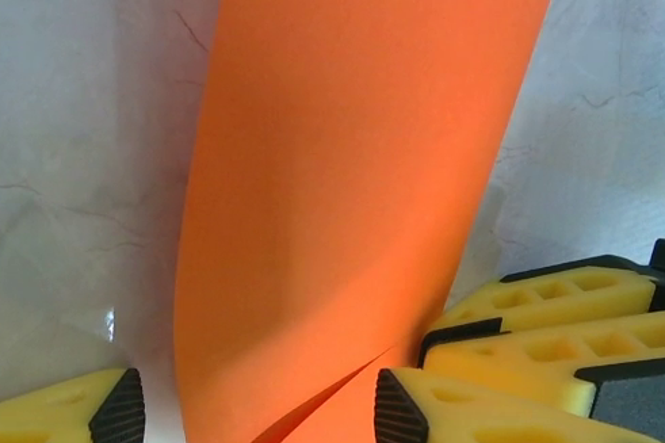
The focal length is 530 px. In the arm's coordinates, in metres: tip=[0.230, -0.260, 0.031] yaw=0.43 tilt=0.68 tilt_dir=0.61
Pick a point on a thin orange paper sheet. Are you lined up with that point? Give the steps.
Thin orange paper sheet: at (383, 10)
Where the gripper would land if it went straight down: (212, 357)
Gap right in the image ~ 0.039 m
Gap up in the image ~ 0.063 m
Image right, in the arm's axes = (cos(yaw), sin(yaw)) = (cos(0.43), sin(0.43)) = (0.909, 0.417)
Image up, in the arm's axes = (-sin(yaw), cos(yaw)) = (-0.417, 0.909)
Move = gap right * image right + gap up * image up = 0.039 * (0.909, 0.417) + 0.063 * (-0.417, 0.909) = (0.009, 0.074) m
Target = tip + move = (0.230, -0.260) + (0.009, 0.074) = (0.239, -0.186) m
Distance to move = sqrt(0.009**2 + 0.074**2) = 0.075 m
Lined up (within 0.02 m)? 0.075 >= 0.02, so no
